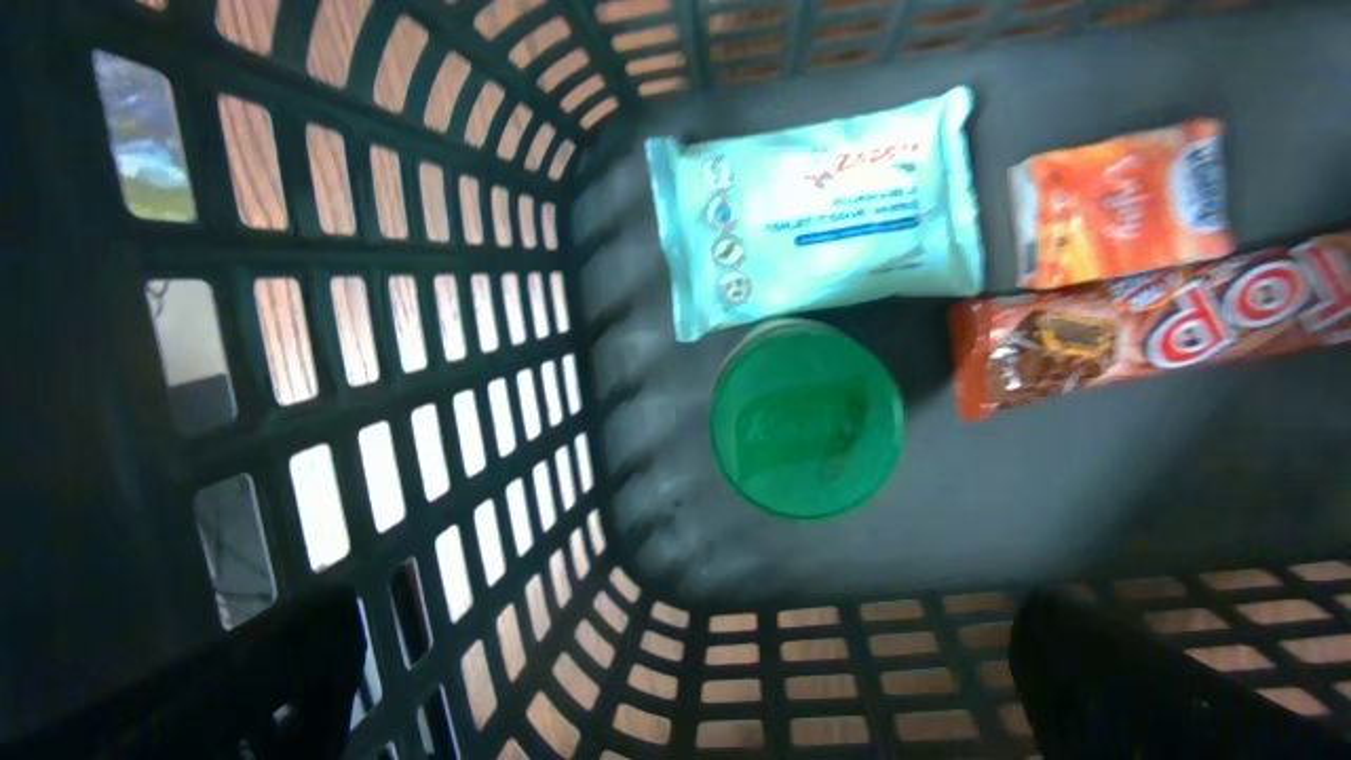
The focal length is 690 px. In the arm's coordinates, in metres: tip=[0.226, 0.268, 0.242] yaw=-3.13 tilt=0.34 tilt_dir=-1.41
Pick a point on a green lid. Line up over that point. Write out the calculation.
Green lid: at (809, 414)
Where the gripper would land: (704, 394)
Gap right in the image ≈ 0.037 m
Gap up in the image ≈ 0.006 m, after correcting for the viewing angle (in raw pixels, the point is below the landing spot)
Image right, in the arm's axes = (cos(yaw), sin(yaw)) = (cos(-3.13), sin(-3.13)) = (-1.000, -0.012)
Image up, in the arm's axes = (-sin(yaw), cos(yaw)) = (0.012, -1.000)
Move = gap right * image right + gap up * image up = 0.037 * (-1.000, -0.012) + 0.006 * (0.012, -1.000) = (-0.037, -0.006) m
Goal = tip + move = (0.226, 0.268) + (-0.037, -0.006) = (0.189, 0.262) m
Distance to move = sqrt((-0.037)^2 + (-0.006)^2) = 0.037 m
Lined up before moving (within 0.02 m)? 0.037 >= 0.02, so no
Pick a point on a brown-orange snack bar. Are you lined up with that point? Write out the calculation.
Brown-orange snack bar: at (1254, 305)
Where the gripper would land: (704, 394)
Gap right in the image ≈ 0.225 m
Gap up in the image ≈ 0.044 m
Image right, in the arm's axes = (cos(yaw), sin(yaw)) = (cos(-3.13), sin(-3.13)) = (-1.000, -0.012)
Image up, in the arm's axes = (-sin(yaw), cos(yaw)) = (0.012, -1.000)
Move = gap right * image right + gap up * image up = 0.225 * (-1.000, -0.012) + 0.044 * (0.012, -1.000) = (-0.224, -0.047) m
Goal = tip + move = (0.226, 0.268) + (-0.224, -0.047) = (0.002, 0.221) m
Distance to move = sqrt((-0.224)^2 + (-0.047)^2) = 0.229 m
Lined up (within 0.02 m)? 0.229 >= 0.02, so no
